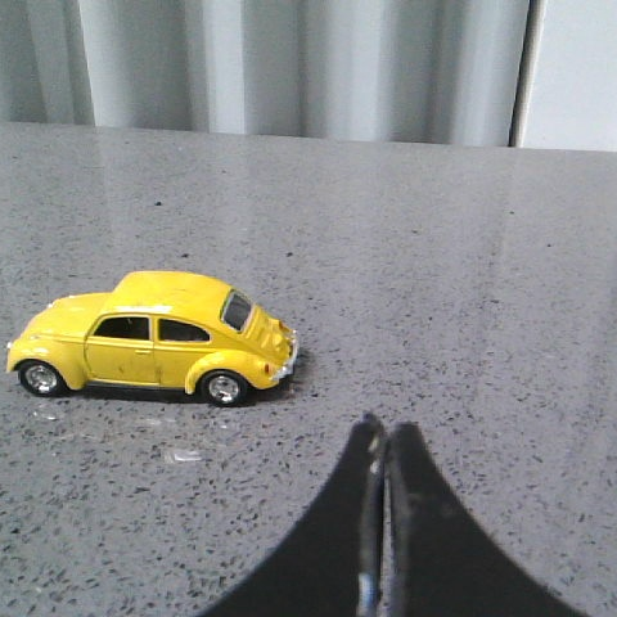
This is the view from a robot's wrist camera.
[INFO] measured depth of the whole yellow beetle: 23.5 centimetres.
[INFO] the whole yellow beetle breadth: 4.6 centimetres.
